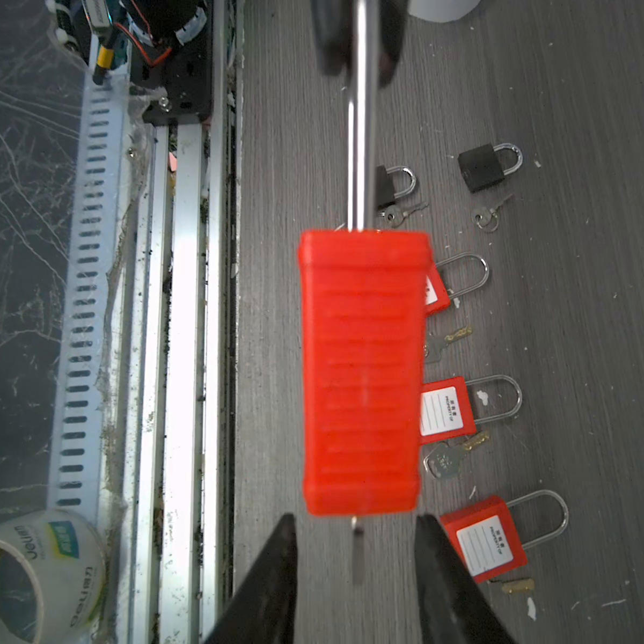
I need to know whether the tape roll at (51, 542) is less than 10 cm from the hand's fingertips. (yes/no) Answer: No
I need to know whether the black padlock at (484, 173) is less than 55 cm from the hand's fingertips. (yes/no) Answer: Yes
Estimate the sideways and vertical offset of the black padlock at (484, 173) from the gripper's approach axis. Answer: Right: 10.7 cm / up: 5.7 cm
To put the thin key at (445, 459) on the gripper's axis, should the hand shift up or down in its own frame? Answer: Down
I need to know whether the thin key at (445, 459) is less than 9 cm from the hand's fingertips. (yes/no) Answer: No
